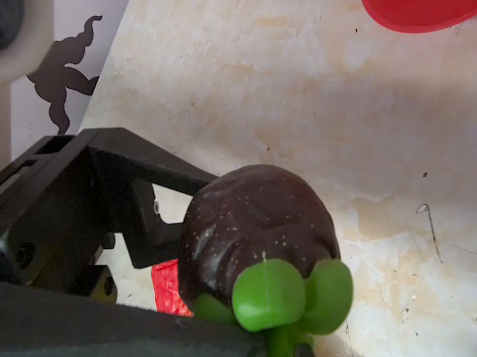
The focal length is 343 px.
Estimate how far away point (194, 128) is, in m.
0.391
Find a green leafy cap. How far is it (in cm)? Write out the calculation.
Position in the image: (269, 297)
Endpoints: (231, 301), (305, 285)
Size in the image = sqrt((305 - 231)**2 + (301 - 285)**2) = 76 px
Actual size ~ 2.1 cm
Depth = focal length * actual size / size in the image = 343 * 2.1 / 76 = 9.5 cm
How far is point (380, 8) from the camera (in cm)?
21.9
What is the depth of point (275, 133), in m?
0.314
